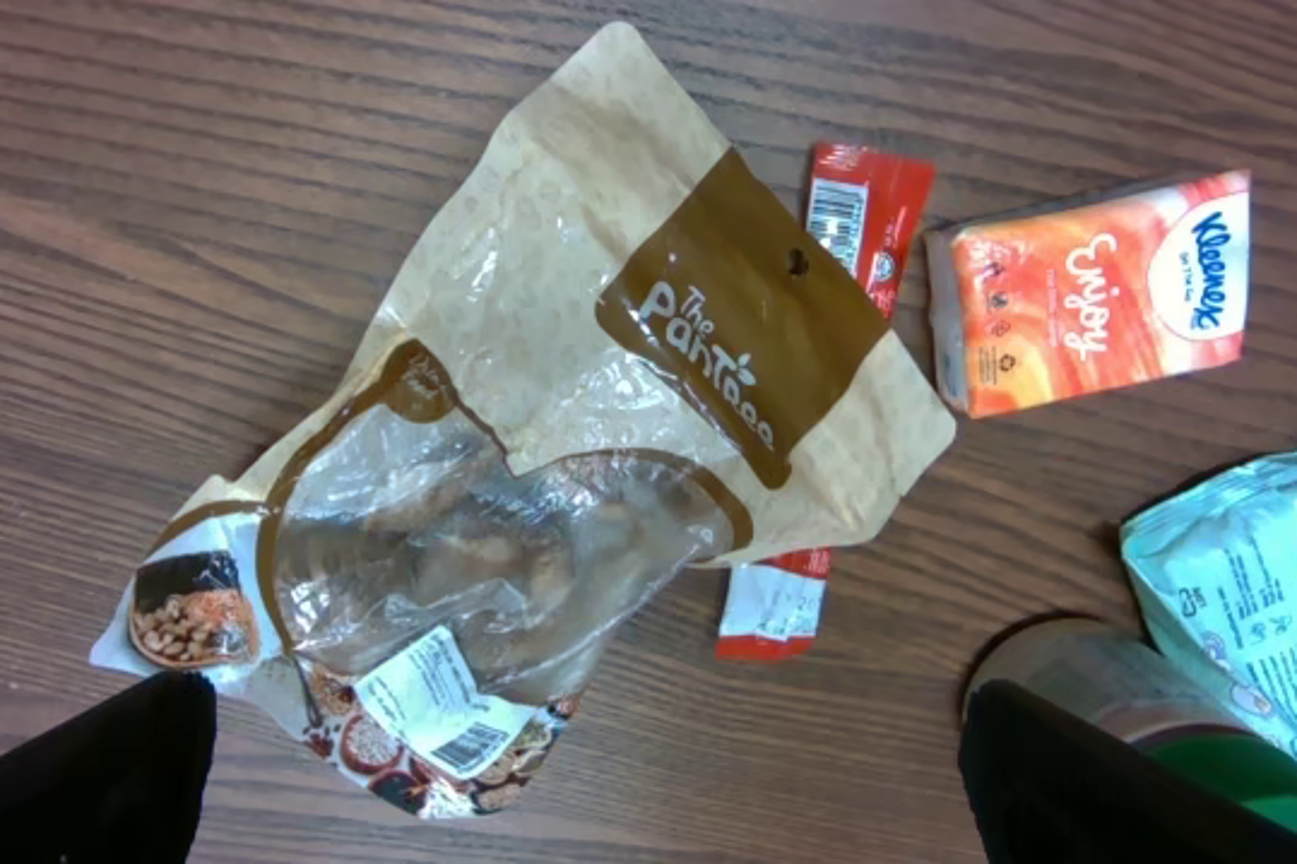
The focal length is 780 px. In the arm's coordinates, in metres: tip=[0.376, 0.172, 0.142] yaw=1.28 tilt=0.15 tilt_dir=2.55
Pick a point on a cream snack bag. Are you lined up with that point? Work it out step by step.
Cream snack bag: at (634, 405)
Going straight down, the gripper lands at: (574, 438)
Error right in the picture ≈ 0.015 m
Error up in the picture ≈ 0.010 m
Picture right, in the arm's axes = (cos(yaw), sin(yaw)) = (cos(1.28), sin(1.28)) = (0.287, 0.958)
Picture up, in the arm's axes = (-sin(yaw), cos(yaw)) = (-0.958, 0.287)
Move = error right · picture right + error up · picture up = 0.015 · (0.287, 0.958) + 0.010 · (-0.958, 0.287) = (-0.005, 0.017) m
Target = tip + move = (0.376, 0.172) + (-0.005, 0.017) = (0.371, 0.189) m
Length of the move = √((-0.005)² + 0.017²) = 0.018 m
Lined up (within 0.02 m)? 0.018 < 0.02, so yes
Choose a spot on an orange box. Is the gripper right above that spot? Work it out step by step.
Orange box: at (1088, 287)
Going straight down, the gripper lands at: (574, 438)
Error right in the picture ≈ 0.133 m
Error up in the picture ≈ 0.040 m
Picture right, in the arm's axes = (cos(yaw), sin(yaw)) = (cos(1.28), sin(1.28)) = (0.287, 0.958)
Picture up, in the arm's axes = (-sin(yaw), cos(yaw)) = (-0.958, 0.287)
Move = error right · picture right + error up · picture up = 0.133 · (0.287, 0.958) + 0.040 · (-0.958, 0.287) = (0.000, 0.139) m
Target = tip + move = (0.376, 0.172) + (0.000, 0.139) = (0.376, 0.311) m
Length of the move = √(0.000² + 0.139²) = 0.139 m
Lined up (within 0.02 m)? 0.139 ≥ 0.02, so no
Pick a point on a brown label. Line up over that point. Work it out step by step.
Brown label: at (735, 304)
Going straight down, the gripper lands at: (574, 438)
Error right in the picture ≈ 0.040 m
Error up in the picture ≈ 0.035 m
Picture right, in the arm's axes = (cos(yaw), sin(yaw)) = (cos(1.28), sin(1.28)) = (0.287, 0.958)
Picture up, in the arm's axes = (-sin(yaw), cos(yaw)) = (-0.958, 0.287)
Move = error right · picture right + error up · picture up = 0.040 · (0.287, 0.958) + 0.035 · (-0.958, 0.287) = (-0.022, 0.048) m
Target = tip + move = (0.376, 0.172) + (-0.022, 0.048) = (0.354, 0.220) m
Length of the move = √((-0.022)² + 0.048²) = 0.053 m
Lined up before moving (within 0.02 m)? 0.053 ≥ 0.02, so no
